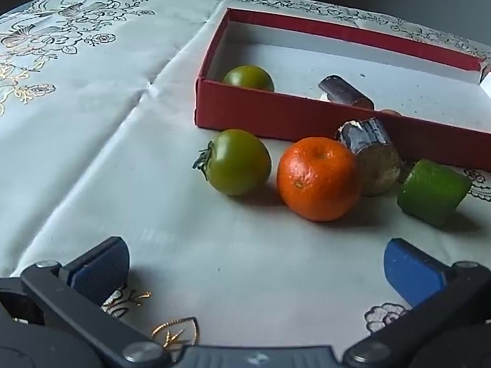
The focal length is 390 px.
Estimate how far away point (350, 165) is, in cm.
19.1
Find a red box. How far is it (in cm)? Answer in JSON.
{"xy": [448, 98], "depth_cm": 36.9}
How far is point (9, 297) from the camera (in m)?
0.080
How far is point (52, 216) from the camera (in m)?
0.169
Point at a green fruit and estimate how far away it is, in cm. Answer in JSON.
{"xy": [434, 189], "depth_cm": 19.4}
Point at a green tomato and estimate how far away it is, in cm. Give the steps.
Location: (235, 161)
Opposite edges: (213, 187), (259, 140)
Span in pixels = sqrt((259 - 213)^2 + (187 - 140)^2) = 66 px
Real span: about 3.4 cm
Depth = focal length * real span / span in pixels = 390 * 3.4 / 66 = 20.1 cm
